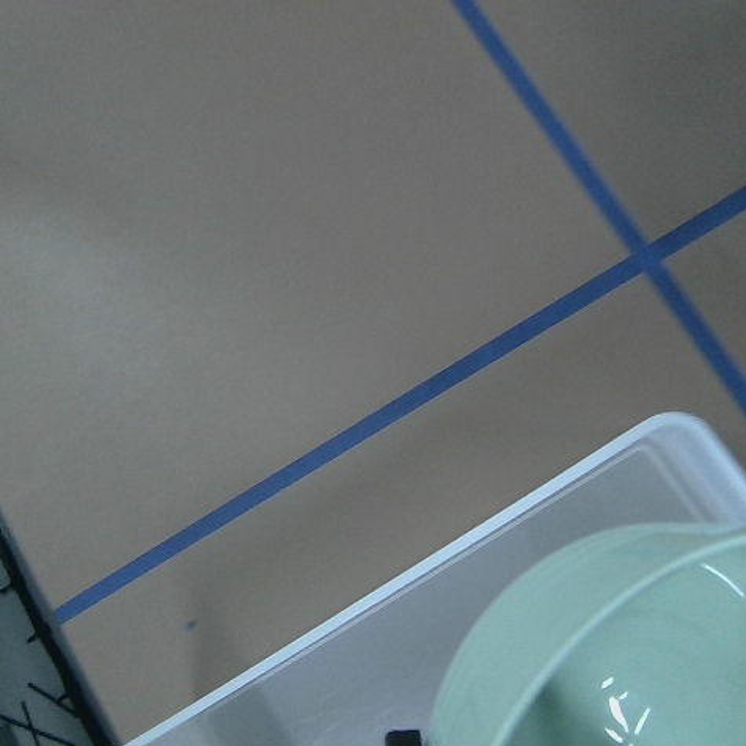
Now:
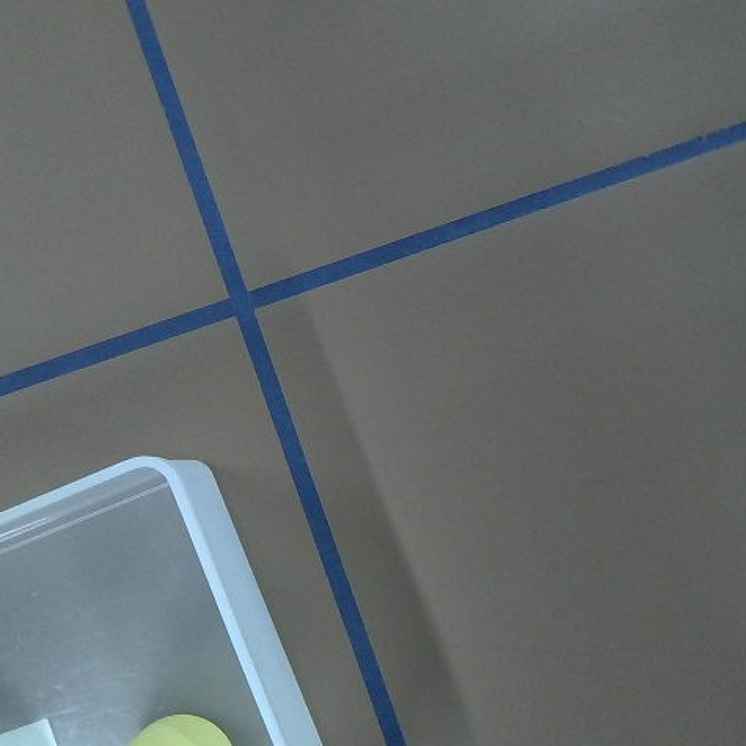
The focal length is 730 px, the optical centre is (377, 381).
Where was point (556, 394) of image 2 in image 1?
out of view
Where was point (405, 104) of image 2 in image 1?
out of view
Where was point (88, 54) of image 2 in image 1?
out of view
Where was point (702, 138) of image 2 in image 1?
out of view
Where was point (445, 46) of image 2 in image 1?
out of view
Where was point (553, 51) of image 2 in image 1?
out of view
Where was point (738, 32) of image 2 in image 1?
out of view
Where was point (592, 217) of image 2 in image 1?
out of view
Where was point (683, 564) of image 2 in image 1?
out of view
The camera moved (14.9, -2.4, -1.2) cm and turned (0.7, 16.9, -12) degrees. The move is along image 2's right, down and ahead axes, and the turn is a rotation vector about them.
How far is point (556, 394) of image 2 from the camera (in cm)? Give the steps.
In image 1: out of view, so can't triangulate
Estimated depth ~ 39.3 cm
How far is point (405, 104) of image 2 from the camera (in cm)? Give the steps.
In image 1: out of view, so can't triangulate
Estimated depth ~ 39.4 cm
